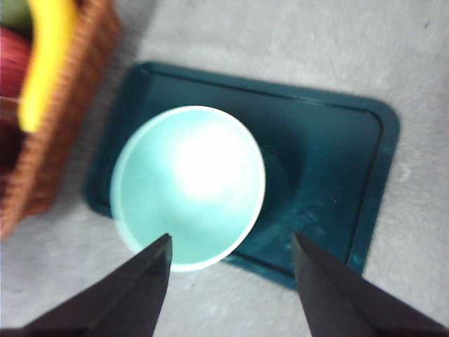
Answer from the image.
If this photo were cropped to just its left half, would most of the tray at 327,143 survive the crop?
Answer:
No.
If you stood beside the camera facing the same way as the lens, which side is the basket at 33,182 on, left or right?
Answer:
Left.
